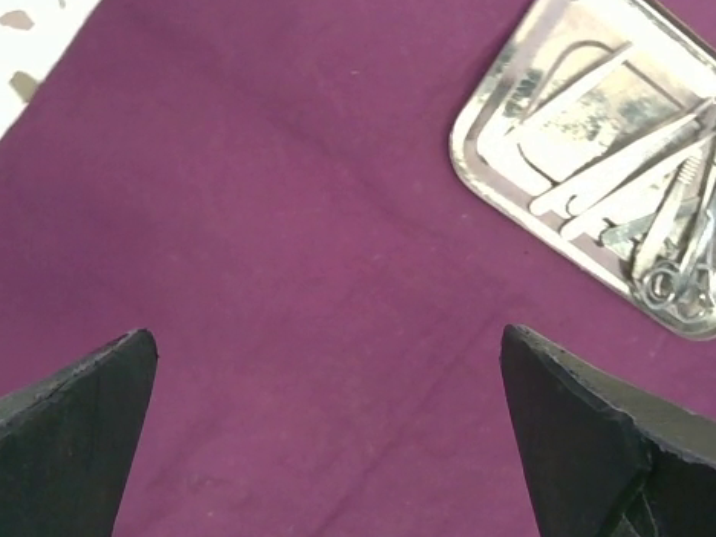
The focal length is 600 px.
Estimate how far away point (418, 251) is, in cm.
38.8
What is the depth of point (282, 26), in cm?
35.9
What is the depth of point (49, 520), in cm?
9.5
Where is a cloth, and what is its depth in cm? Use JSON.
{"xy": [224, 178], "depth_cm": 36.6}
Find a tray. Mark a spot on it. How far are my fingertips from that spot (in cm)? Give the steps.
Where the fingertips would meet: at (328, 334), depth ≈ 14.8 cm
Tray: at (608, 132), depth ≈ 39.0 cm
Ahead = object depth − fingertip depth = 39.0 − 14.8 = 24.2 cm
Right of the fingertips ≈ 17.0 cm
Down from the fingertips ≈ -9.3 cm
Distance = √(ahead² + right² + down²) = √(24.2² + 17.0² + (-9.3)²) = 31.0 cm
